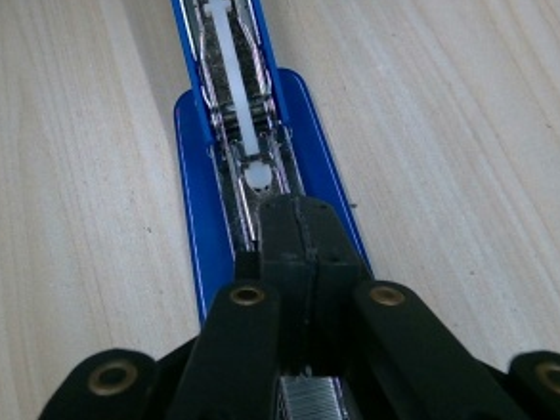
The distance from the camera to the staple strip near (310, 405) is 3.6 inches.
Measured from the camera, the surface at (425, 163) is 5.9 inches away.
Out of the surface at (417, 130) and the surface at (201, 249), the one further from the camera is the surface at (417, 130).
